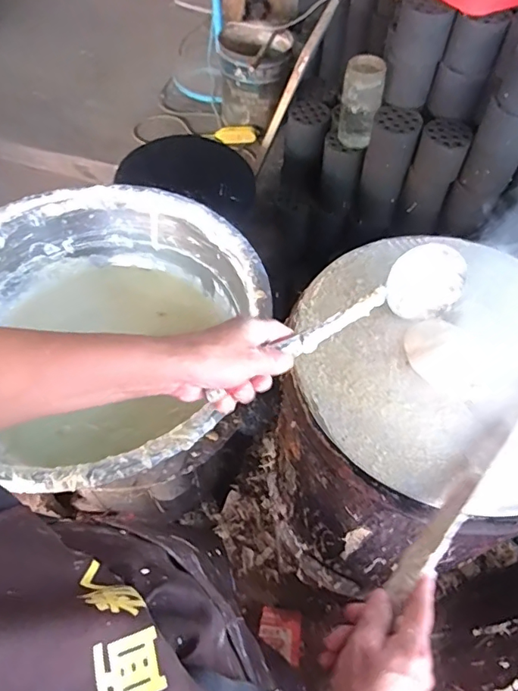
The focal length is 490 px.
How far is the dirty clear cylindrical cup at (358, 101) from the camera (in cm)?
105.5
